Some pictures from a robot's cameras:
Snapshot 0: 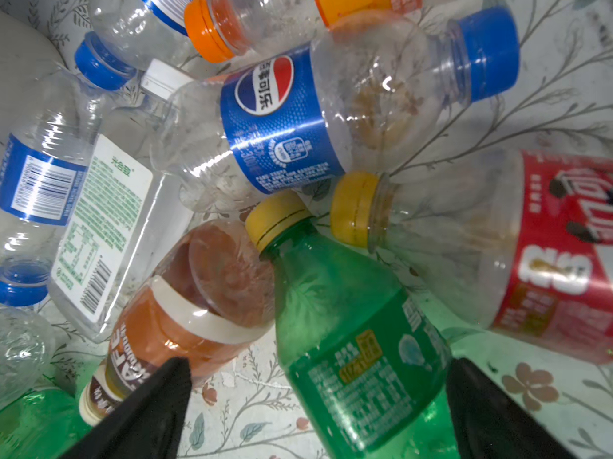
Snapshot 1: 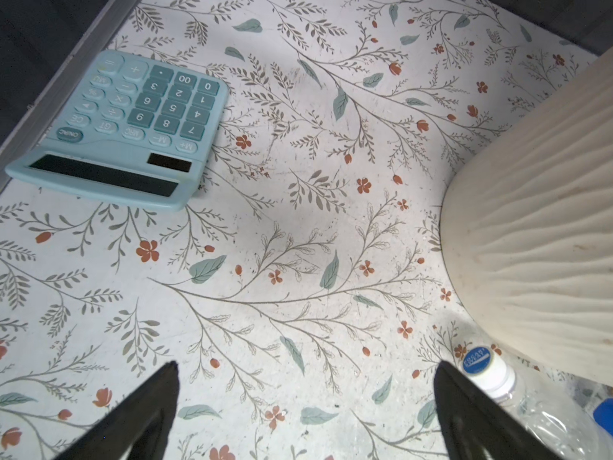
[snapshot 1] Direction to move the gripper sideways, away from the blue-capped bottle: left.
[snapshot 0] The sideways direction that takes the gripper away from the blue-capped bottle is right.
